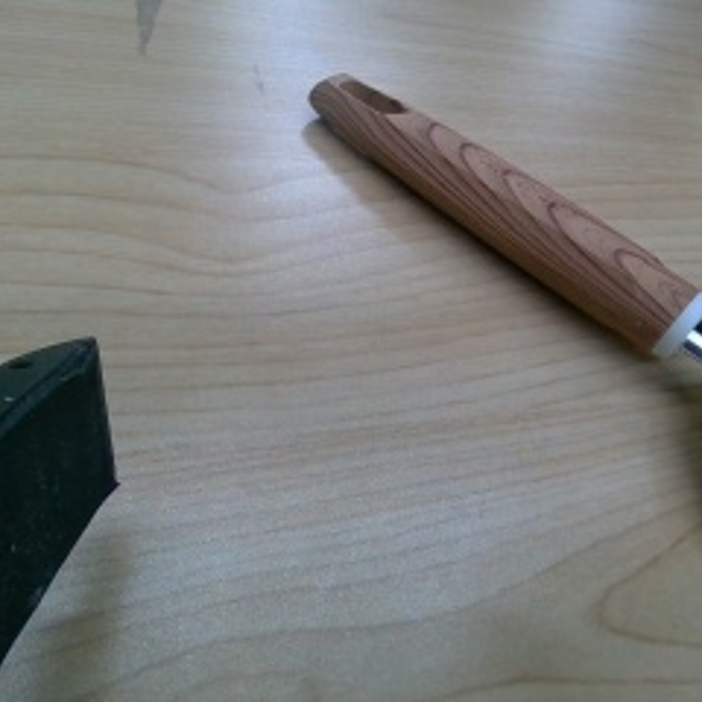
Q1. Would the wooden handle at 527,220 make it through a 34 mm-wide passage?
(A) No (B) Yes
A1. (B)

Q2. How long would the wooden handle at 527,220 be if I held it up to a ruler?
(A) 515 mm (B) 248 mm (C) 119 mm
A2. (C)

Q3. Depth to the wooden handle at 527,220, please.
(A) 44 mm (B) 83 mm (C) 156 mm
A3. (C)

